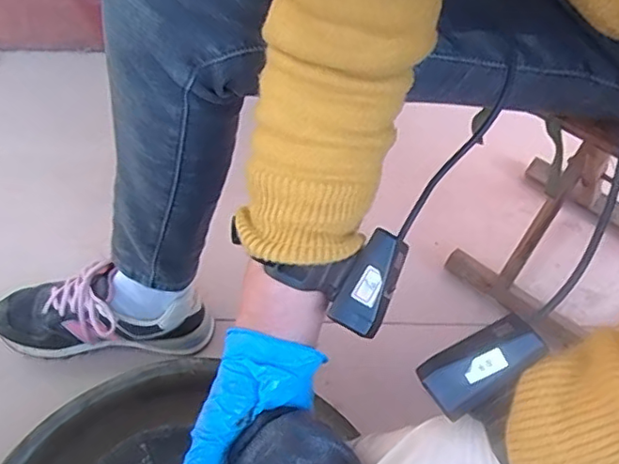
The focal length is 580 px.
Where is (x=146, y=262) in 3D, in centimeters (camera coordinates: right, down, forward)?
(-16.5, 3.1, 58.2)

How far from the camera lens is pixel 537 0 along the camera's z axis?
0.407 meters

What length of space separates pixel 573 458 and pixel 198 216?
37.7 centimetres

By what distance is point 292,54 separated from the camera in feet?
1.123

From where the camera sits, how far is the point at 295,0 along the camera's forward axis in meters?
0.313

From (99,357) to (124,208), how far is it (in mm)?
236

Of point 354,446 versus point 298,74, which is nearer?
point 298,74

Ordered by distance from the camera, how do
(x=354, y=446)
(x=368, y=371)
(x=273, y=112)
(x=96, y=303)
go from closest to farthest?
1. (x=273, y=112)
2. (x=354, y=446)
3. (x=96, y=303)
4. (x=368, y=371)

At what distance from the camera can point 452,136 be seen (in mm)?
829

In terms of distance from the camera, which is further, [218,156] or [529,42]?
[218,156]

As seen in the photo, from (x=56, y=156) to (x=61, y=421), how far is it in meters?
0.451

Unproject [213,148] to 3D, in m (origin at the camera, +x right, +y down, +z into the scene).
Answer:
(-0.083, -0.072, 0.503)

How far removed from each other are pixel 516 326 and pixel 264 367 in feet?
0.534

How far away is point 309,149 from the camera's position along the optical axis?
35.6 cm

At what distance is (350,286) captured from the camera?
0.385 metres

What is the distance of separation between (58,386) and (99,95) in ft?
1.520

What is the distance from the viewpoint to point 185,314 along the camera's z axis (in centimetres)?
65.6

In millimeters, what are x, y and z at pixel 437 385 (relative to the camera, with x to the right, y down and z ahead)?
(73, 88, 334)

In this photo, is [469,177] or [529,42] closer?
[529,42]

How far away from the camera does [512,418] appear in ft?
1.045

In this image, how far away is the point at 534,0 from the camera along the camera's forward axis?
40.7 cm

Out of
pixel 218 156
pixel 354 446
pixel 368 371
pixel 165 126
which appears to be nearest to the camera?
pixel 354 446

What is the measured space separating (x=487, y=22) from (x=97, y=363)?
567 millimetres
